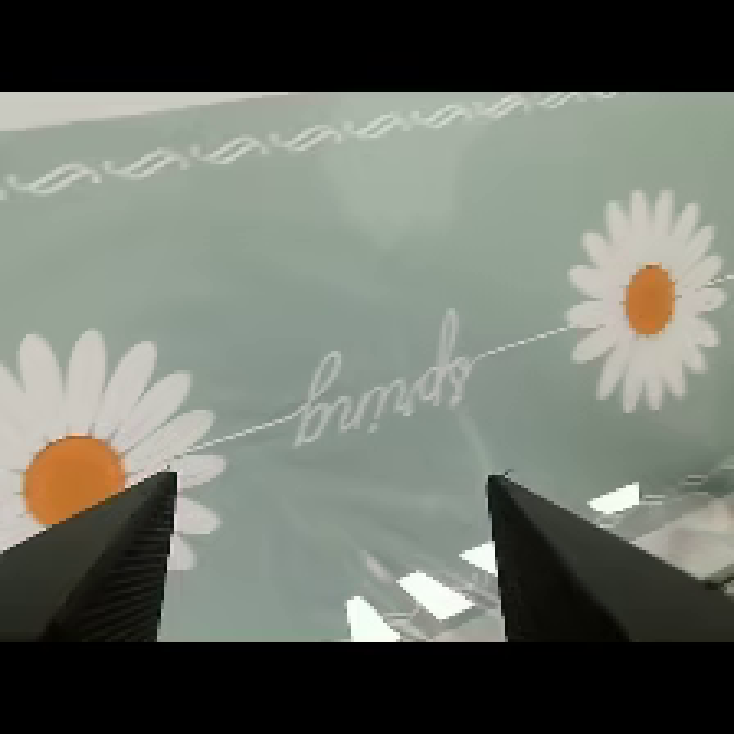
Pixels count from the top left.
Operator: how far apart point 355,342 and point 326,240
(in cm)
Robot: Approximately 4.8 cm.
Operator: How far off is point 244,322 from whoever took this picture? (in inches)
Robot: About 13.2 in.
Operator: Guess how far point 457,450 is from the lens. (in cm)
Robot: Maybe 39.0 cm.
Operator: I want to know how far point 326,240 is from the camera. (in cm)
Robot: The depth is 34.6 cm.
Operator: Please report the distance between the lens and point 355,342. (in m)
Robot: About 0.359 m from the camera.
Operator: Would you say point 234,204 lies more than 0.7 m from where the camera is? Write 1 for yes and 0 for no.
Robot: 0
